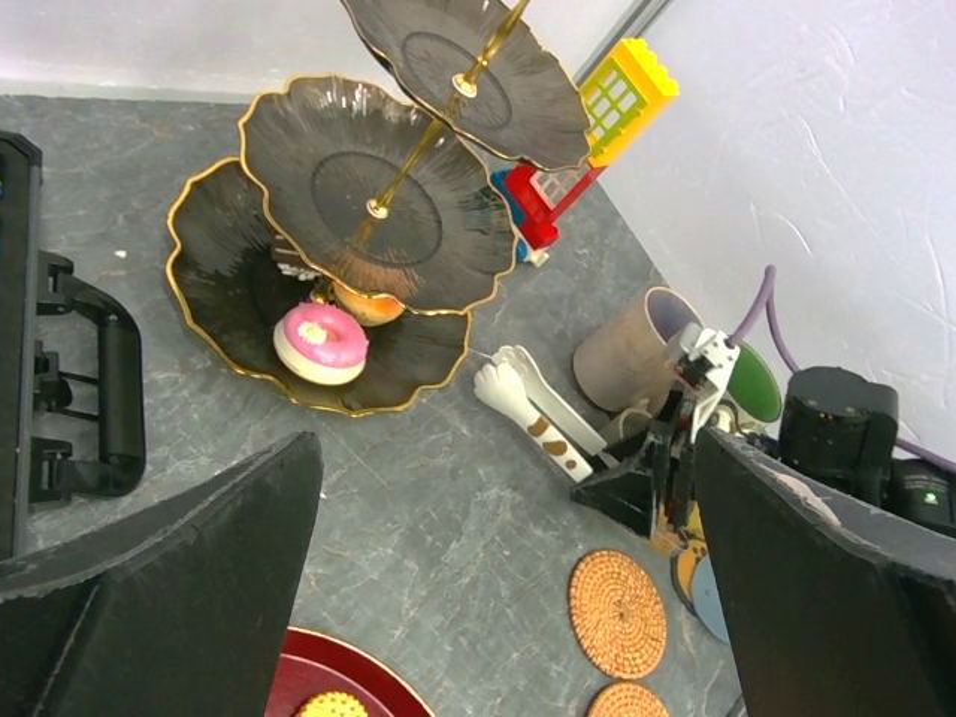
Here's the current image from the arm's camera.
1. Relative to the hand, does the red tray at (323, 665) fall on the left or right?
I'd say left.
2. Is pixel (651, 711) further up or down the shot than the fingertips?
Pixel (651, 711) is further down in the shot.
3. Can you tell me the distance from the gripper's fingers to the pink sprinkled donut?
I estimate 346 millimeters.
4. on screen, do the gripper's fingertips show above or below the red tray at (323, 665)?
In the camera image, the gripper's fingertips are above the red tray at (323, 665).
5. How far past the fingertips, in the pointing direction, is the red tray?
Close to 26 millimeters.
